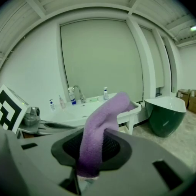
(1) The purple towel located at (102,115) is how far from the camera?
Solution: 3.7 inches.
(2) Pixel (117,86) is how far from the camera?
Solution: 41.2 inches.
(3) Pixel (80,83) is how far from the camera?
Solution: 37.1 inches.
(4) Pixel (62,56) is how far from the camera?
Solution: 30.8 inches.
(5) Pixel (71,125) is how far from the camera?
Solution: 13.9 inches.
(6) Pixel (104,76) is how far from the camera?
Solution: 38.3 inches.
